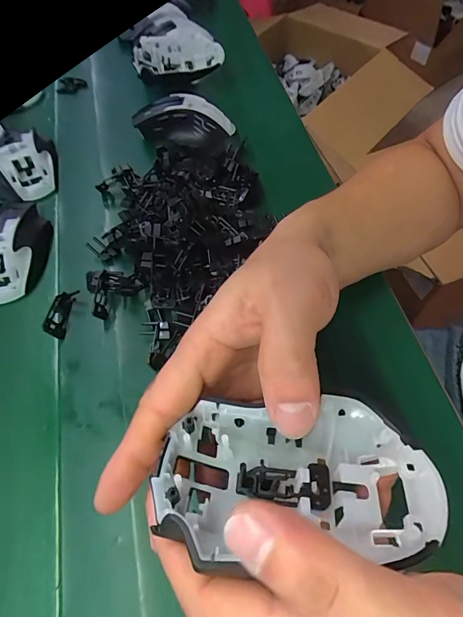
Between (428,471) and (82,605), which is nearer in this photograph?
(428,471)

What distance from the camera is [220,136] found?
1.342ft

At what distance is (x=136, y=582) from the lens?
235 mm

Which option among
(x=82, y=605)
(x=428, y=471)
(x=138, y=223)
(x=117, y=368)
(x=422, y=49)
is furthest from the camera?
(x=422, y=49)

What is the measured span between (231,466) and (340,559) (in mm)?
78

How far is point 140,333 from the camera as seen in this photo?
31.4cm

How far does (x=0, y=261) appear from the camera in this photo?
1.120 ft

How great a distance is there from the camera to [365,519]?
0.15m

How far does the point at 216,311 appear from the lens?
0.604 ft

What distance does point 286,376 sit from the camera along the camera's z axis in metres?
0.16

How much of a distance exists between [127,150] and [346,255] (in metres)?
0.29

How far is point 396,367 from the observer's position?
0.42m

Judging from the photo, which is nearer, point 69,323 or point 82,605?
point 82,605

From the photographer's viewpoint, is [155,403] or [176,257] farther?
[176,257]

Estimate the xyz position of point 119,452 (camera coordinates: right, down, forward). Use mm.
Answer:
(-51, 66, 168)

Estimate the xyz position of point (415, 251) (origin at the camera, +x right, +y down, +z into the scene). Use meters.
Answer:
(0.163, -0.050, 0.325)

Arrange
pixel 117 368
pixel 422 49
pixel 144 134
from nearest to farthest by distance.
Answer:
pixel 117 368 → pixel 144 134 → pixel 422 49

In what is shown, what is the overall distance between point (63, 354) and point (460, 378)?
15.03 inches

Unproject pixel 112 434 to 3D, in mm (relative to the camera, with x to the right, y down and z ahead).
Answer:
(-90, 96, 280)

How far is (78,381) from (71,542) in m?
0.11

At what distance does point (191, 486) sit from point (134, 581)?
125mm

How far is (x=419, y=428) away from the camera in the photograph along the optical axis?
0.42m

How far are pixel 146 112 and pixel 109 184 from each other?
9.1 centimetres
